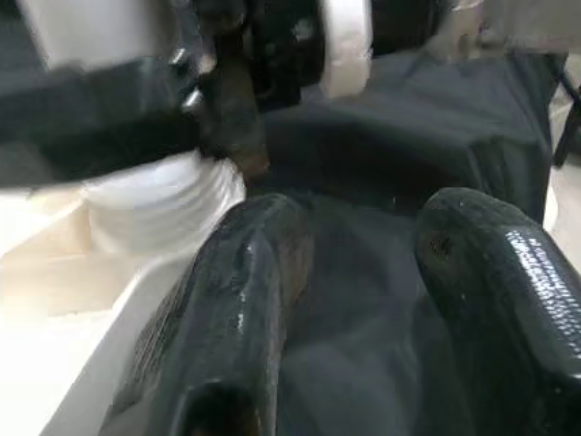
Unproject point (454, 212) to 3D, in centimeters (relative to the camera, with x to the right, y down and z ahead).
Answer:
(2.5, -0.1, 8.2)

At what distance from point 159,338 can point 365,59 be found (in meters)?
0.096

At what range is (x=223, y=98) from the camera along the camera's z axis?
0.442 ft

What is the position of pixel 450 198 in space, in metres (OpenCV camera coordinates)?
(0.025, -0.003, 0.086)

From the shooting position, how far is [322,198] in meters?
0.248

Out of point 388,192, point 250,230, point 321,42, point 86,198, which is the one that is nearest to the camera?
point 250,230

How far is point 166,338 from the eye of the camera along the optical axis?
0.064 meters

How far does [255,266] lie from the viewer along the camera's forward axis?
0.071 metres

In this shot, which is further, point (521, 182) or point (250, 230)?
point (521, 182)

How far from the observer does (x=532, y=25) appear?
0.479ft

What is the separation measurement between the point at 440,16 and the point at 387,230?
0.344ft

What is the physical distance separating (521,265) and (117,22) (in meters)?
0.113

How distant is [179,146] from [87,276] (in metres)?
0.076

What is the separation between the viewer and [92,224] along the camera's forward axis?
188 mm

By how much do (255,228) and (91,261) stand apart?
0.125 meters

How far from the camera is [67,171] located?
12.8cm

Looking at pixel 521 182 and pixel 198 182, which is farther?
pixel 521 182

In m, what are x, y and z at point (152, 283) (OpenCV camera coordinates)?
(-0.043, 0.020, 0.177)

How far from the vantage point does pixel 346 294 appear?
20.9 centimetres

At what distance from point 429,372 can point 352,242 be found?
0.061m

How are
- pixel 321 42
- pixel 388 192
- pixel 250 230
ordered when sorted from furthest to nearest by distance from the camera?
1. pixel 388 192
2. pixel 321 42
3. pixel 250 230

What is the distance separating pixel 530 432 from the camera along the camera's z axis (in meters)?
0.060

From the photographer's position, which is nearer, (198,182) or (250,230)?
(250,230)
